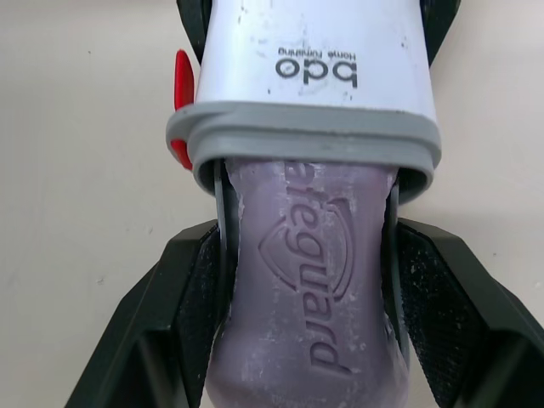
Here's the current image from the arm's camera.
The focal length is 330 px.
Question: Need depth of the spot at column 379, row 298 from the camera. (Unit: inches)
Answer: approximately 3.1 inches

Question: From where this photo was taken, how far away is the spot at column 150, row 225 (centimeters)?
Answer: approximately 11.8 centimeters

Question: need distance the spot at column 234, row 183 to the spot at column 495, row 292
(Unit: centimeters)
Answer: approximately 6.0 centimeters

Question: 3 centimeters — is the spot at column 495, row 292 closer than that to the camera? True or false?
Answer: false

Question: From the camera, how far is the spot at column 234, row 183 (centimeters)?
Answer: approximately 8.3 centimeters

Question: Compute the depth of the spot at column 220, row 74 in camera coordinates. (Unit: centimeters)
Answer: approximately 8.0 centimeters

